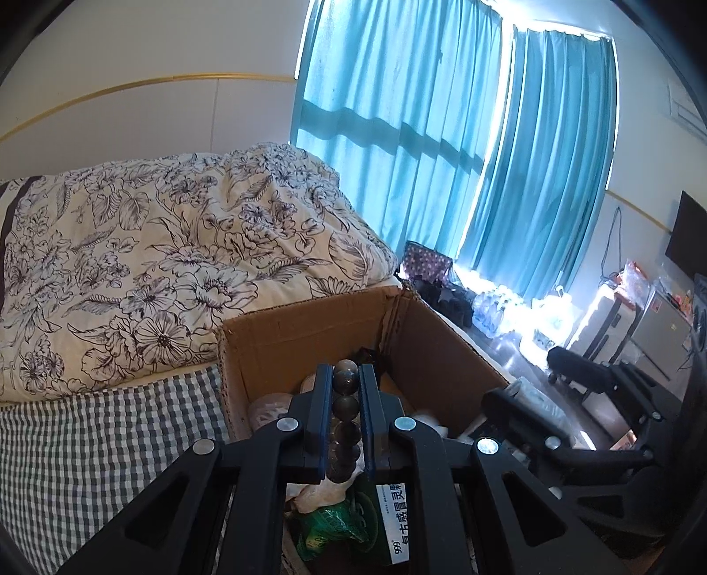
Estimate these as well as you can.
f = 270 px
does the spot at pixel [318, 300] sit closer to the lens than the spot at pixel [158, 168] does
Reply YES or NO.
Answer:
YES.
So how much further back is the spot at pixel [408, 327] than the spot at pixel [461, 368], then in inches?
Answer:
~2.7 inches.
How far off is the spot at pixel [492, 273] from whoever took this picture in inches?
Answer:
~78.3 inches.
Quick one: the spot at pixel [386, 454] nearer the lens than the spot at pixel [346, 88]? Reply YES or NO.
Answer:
YES.
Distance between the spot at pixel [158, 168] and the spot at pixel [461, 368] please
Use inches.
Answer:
~28.8 inches.
